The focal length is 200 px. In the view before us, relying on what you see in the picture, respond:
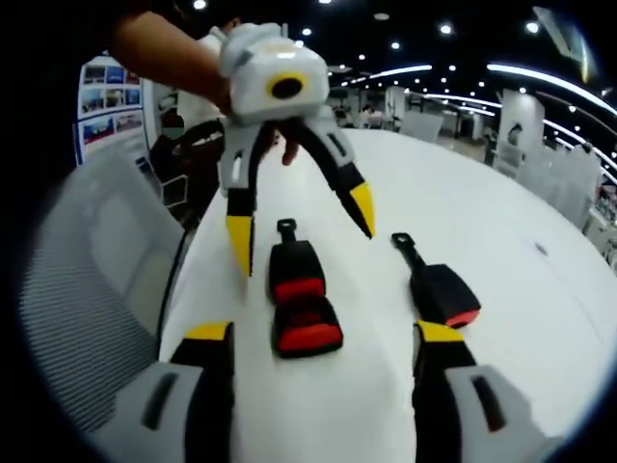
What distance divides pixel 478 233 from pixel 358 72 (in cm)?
623.3

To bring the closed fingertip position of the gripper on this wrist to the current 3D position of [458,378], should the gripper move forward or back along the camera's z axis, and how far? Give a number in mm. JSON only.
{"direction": "back", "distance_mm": 81}

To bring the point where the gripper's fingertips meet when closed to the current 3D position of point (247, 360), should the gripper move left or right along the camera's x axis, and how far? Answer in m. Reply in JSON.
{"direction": "left", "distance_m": 0.060}

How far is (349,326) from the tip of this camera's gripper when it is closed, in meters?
0.049

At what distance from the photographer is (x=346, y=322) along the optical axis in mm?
167

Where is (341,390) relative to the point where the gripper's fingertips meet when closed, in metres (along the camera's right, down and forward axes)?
(0.015, 0.051, -0.008)

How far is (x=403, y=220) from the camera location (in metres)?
0.303

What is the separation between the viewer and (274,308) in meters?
0.183

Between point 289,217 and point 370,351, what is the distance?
23.1cm

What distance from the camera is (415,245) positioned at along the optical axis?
9.79 inches

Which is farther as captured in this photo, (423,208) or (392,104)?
(392,104)

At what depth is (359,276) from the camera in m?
0.212

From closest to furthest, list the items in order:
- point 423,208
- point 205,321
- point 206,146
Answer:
point 205,321, point 423,208, point 206,146

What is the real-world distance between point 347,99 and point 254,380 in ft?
20.650

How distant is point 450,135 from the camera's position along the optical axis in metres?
4.158

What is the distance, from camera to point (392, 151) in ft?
2.408

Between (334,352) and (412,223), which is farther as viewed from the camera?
(412,223)

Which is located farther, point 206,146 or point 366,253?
point 206,146

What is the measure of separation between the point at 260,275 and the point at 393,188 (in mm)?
337

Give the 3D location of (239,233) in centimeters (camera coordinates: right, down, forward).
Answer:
(-6.0, -0.2, 15.4)

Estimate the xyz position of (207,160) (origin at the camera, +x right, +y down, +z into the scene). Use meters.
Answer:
(-0.565, -0.398, 0.910)

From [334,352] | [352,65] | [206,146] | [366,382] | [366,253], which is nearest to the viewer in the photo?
[366,382]

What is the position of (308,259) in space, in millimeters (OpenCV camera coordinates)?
(-7, 22, 192)

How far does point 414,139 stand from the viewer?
3.854 feet

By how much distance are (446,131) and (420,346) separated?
241.09 inches

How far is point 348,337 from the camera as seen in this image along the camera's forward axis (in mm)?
155
